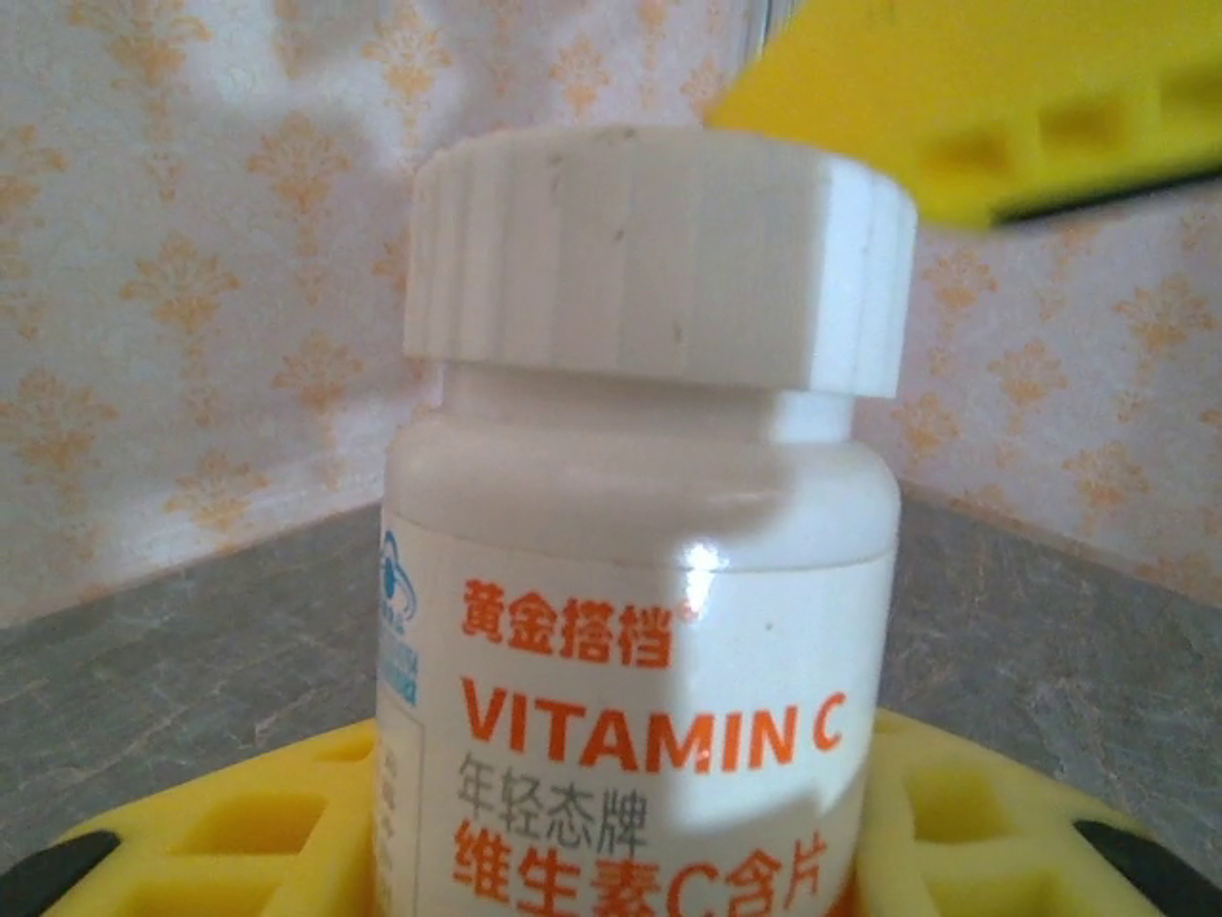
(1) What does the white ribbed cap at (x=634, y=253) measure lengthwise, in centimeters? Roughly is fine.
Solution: About 4 centimeters.
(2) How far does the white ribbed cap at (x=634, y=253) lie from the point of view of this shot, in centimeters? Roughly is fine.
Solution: Depth: 5 centimeters.
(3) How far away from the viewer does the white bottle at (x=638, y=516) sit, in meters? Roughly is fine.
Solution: It's about 0.05 meters away.
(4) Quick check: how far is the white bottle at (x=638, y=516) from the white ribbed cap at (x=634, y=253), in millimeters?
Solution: Roughly 17 millimeters in a straight line.
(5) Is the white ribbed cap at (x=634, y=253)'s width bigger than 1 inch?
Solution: No.
